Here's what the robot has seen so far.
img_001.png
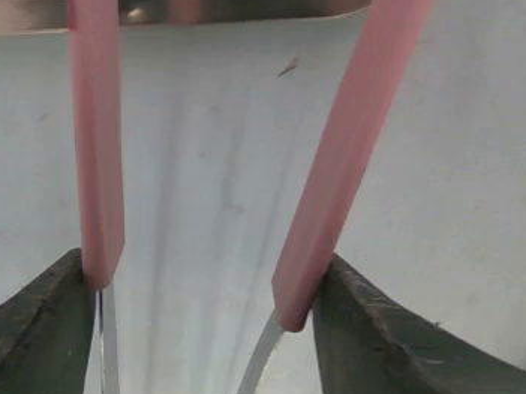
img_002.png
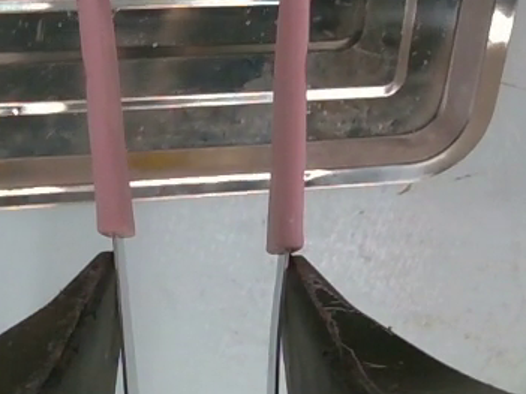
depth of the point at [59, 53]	26.3 centimeters
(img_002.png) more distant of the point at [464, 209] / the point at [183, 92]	the point at [464, 209]
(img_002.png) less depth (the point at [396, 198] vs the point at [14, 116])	the point at [14, 116]
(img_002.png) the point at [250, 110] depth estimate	29.3 centimeters
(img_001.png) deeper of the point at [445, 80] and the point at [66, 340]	the point at [445, 80]
